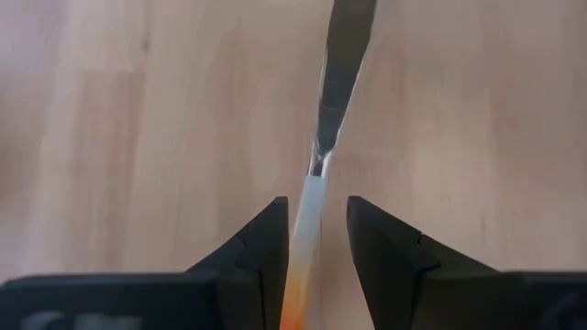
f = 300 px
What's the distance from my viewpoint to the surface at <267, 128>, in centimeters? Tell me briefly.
About 15.4 cm.

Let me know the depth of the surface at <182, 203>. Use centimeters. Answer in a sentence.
It's 14.6 cm away.

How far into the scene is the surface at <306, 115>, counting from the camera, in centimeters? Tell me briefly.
Maybe 15.6 cm.

